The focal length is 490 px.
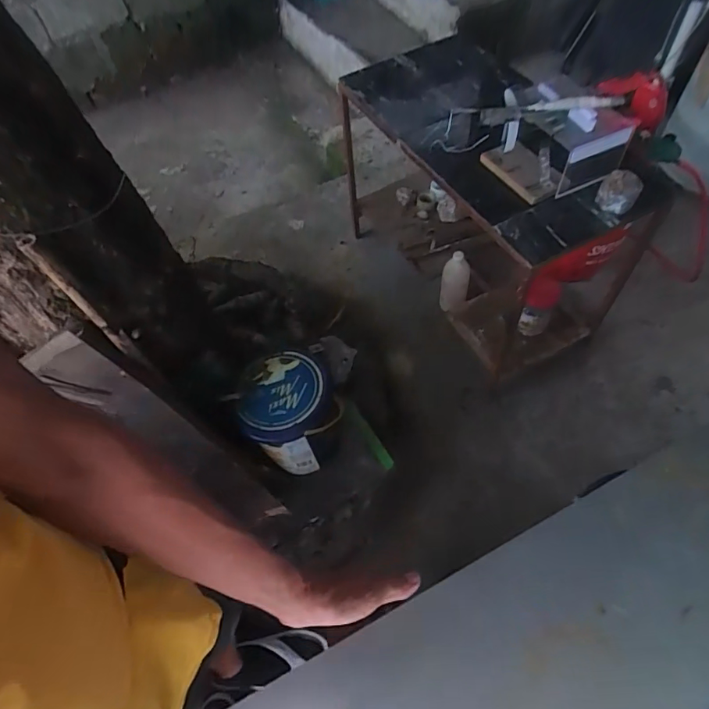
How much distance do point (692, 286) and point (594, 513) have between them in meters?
1.495

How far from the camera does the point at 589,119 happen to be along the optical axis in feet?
3.370

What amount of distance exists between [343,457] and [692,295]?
1.318 metres

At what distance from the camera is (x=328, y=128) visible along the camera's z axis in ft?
8.886

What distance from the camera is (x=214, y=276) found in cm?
164.7

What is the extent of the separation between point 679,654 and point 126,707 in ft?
1.583

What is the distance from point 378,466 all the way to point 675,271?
127.6 centimetres

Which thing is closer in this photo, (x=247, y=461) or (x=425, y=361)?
(x=247, y=461)

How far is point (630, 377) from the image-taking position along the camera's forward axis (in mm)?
1491

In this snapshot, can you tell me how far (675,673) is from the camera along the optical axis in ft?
1.499

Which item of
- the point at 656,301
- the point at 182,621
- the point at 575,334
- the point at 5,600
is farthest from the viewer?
the point at 656,301

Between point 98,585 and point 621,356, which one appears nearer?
point 98,585

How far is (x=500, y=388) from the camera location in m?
1.477

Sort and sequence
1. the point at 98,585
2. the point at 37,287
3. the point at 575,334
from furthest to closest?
the point at 575,334, the point at 37,287, the point at 98,585

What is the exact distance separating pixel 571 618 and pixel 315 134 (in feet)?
8.574

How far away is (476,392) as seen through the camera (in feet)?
4.864

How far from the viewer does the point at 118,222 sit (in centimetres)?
84.9

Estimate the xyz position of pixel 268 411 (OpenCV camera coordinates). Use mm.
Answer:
(-186, 123, 1074)

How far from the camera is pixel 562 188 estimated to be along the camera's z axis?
108.8 centimetres

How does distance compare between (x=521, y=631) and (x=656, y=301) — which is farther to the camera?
(x=656, y=301)

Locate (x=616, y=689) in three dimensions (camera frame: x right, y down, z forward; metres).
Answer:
(0.241, 0.308, 0.455)

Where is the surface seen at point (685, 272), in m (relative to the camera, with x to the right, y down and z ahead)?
(1.123, -0.277, 1.677)

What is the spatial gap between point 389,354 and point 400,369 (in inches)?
2.52
